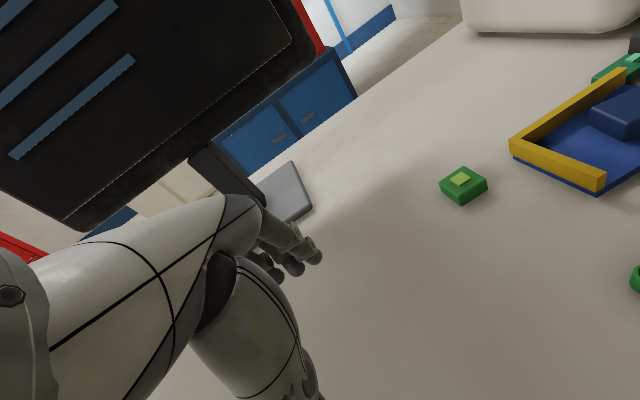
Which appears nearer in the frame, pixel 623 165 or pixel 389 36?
pixel 623 165

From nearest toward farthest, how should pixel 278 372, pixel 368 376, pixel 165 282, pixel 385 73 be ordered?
pixel 165 282 → pixel 278 372 → pixel 368 376 → pixel 385 73

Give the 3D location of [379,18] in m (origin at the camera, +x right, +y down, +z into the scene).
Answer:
(0.872, -2.661, 3.837)

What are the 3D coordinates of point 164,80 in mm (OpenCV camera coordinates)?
(-273, -210, 460)

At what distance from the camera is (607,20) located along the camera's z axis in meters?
0.453

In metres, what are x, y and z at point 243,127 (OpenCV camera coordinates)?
(-0.590, -0.559, 2.018)

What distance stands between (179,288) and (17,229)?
6.209 metres

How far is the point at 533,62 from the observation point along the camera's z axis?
0.542 m

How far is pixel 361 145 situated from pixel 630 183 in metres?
0.468

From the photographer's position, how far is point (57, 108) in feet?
1.446

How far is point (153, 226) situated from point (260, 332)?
0.044 metres

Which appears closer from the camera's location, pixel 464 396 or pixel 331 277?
pixel 464 396

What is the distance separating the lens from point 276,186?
735mm

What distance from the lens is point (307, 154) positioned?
0.807 meters

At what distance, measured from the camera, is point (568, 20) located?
1.632 feet

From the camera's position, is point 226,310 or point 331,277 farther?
point 331,277

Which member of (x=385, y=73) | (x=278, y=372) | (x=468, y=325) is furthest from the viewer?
(x=385, y=73)

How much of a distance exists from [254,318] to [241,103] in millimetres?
534

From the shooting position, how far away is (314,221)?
58.0cm

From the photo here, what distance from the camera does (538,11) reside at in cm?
53.4

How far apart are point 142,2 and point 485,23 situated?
75.5cm

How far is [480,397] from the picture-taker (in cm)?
26.3

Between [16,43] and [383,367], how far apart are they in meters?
0.690
